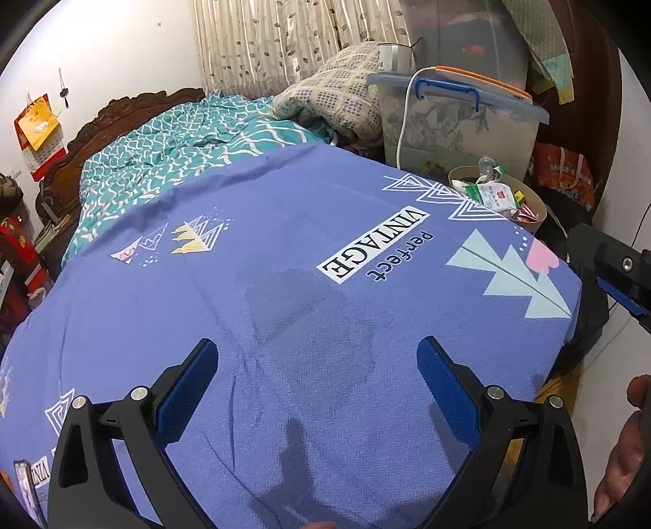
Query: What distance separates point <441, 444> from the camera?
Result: 12.6 cm
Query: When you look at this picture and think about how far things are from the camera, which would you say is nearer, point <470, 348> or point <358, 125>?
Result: point <470, 348>
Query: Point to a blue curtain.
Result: not in this picture
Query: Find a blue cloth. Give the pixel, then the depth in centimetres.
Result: <285, 285>, 24.9 cm
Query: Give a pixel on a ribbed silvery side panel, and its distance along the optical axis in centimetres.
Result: not in frame
